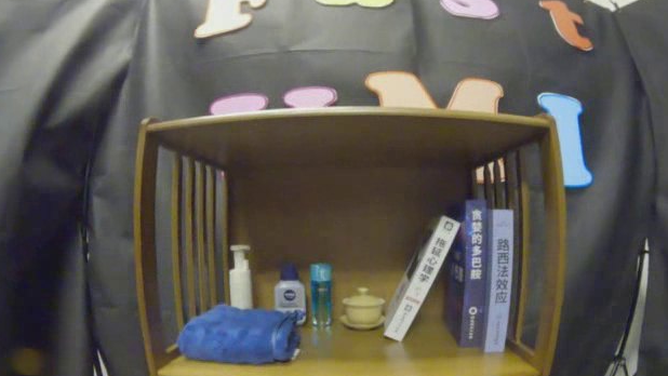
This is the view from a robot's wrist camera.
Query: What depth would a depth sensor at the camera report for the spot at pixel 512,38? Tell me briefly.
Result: Estimated at 845 mm.
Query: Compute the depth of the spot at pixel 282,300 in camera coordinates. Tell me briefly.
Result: Estimated at 660 mm.
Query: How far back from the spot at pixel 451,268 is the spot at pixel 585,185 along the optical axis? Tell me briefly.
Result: Roughly 170 mm.
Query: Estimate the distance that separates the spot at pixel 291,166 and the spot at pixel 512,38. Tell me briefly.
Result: Close to 763 mm.
